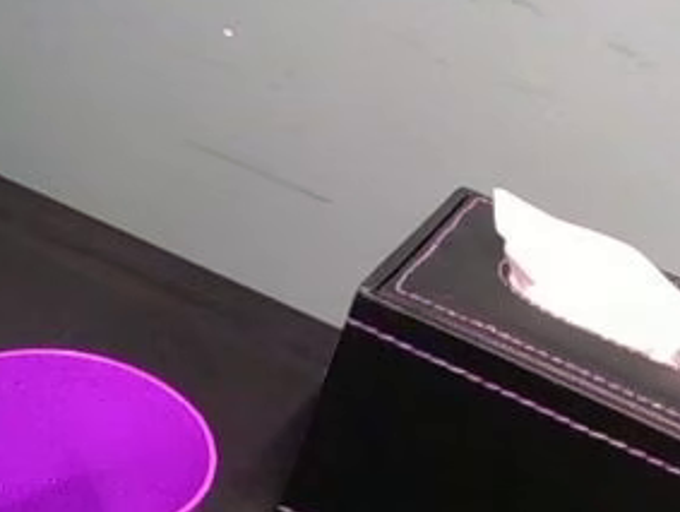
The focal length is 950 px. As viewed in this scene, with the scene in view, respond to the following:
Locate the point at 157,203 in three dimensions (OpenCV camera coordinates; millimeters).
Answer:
(-144, -41, 758)

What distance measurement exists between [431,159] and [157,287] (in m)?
0.292

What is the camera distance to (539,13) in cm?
61.4

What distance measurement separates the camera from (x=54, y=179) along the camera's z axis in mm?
787

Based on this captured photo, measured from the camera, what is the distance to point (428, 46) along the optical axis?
0.645m

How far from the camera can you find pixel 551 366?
0.856 ft

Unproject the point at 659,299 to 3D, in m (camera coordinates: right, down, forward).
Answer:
(0.103, 0.014, 0.304)

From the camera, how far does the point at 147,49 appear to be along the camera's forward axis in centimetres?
72.0

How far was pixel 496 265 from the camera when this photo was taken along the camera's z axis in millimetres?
315

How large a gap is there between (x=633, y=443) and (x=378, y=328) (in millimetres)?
77

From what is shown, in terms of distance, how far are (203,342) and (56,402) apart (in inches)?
6.88

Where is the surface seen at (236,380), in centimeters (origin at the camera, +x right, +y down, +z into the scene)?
(-4.2, 5.1, 38.1)

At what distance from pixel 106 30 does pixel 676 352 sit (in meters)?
0.551

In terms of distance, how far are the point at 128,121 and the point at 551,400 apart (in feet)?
1.815

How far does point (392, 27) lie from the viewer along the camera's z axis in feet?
2.133

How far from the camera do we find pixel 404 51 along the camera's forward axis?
0.652 meters

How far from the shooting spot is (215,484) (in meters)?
0.321

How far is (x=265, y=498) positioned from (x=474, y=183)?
0.383 meters
